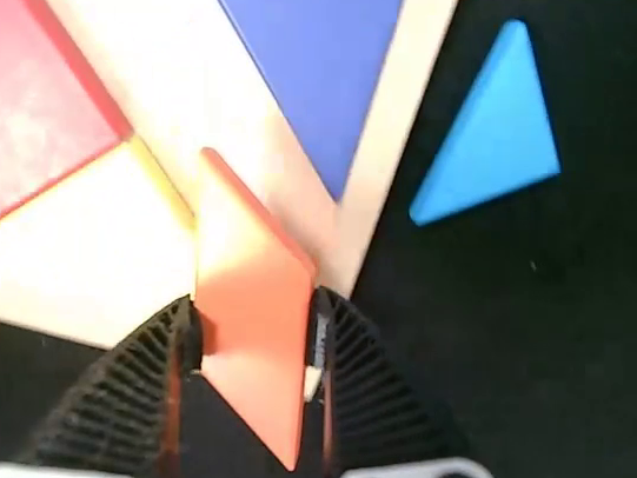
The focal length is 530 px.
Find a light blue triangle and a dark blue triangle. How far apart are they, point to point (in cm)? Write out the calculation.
Light blue triangle: pixel (490, 125), depth ≈ 11.8 cm
Dark blue triangle: pixel (313, 48), depth ≈ 11.8 cm
Difference in the image plane ≈ 4.2 cm
Depth difference = 11.8 − 11.8 = 0.0 cm
Distance = √(difference in the image plane² + depth difference²) = √(4.2² + 0.0²) = 4.2 cm
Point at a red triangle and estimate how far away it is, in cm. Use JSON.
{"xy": [2, 107], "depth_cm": 12.9}
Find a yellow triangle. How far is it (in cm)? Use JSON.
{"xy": [61, 261], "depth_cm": 14.6}
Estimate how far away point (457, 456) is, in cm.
8.3
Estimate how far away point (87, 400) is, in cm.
9.3
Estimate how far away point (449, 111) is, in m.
0.124
